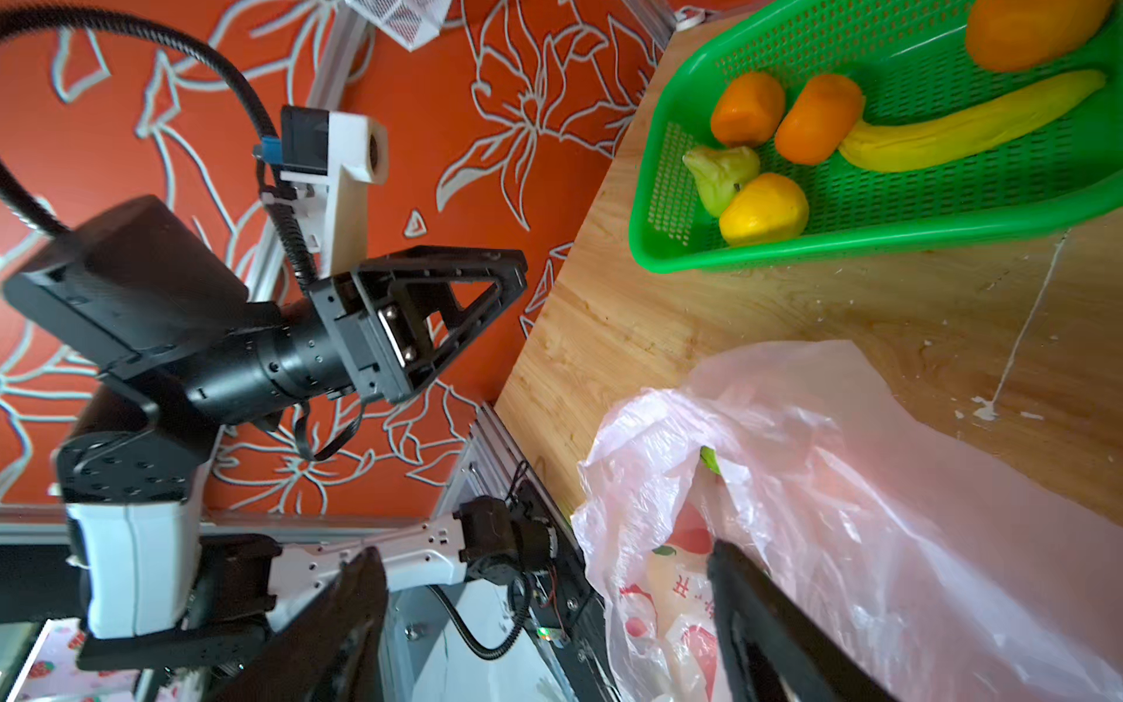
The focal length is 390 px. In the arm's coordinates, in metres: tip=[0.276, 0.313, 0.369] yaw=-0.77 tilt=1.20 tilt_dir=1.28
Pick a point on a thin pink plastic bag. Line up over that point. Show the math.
Thin pink plastic bag: pixel (953, 571)
Going straight down, the gripper lands at: (898, 565)
Error right in the picture ≈ 0.057 m
Error up in the picture ≈ -0.004 m
Picture right, in the arm's axes = (cos(yaw), sin(yaw)) = (cos(-0.77), sin(-0.77)) = (0.718, -0.696)
Picture up, in the arm's axes = (-sin(yaw), cos(yaw)) = (0.696, 0.718)
Move = error right * picture right + error up * picture up = 0.057 * (0.718, -0.696) + (-0.004) * (0.696, 0.718) = (0.038, -0.043) m
New position = tip + move = (0.276, 0.313) + (0.038, -0.043) = (0.314, 0.270) m
Length of the move = sqrt(0.038^2 + (-0.043)^2) = 0.057 m
Already lined up (within 0.02 m)? 0.057 >= 0.02, so no
